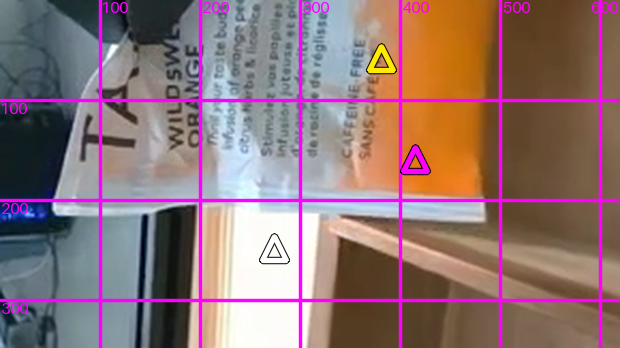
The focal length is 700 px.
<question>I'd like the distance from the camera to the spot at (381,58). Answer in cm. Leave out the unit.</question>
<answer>12.3</answer>
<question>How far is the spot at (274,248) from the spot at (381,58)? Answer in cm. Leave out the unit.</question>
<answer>14.8</answer>
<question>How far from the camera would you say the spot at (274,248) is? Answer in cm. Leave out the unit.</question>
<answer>26.2</answer>
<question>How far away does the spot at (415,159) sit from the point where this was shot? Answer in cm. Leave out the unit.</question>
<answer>12.7</answer>
